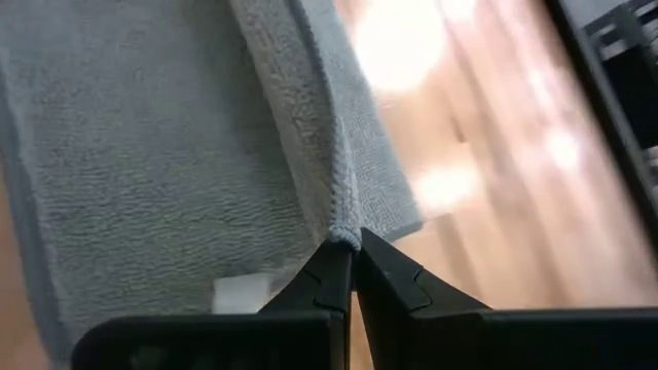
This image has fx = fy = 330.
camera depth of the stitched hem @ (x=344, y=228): 9.9 cm
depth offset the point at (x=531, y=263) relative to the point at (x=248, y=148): 11.0 cm
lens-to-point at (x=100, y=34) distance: 13.4 cm
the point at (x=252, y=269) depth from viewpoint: 12.6 cm
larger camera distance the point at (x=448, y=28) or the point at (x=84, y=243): the point at (x=448, y=28)
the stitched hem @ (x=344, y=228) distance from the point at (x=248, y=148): 6.4 cm
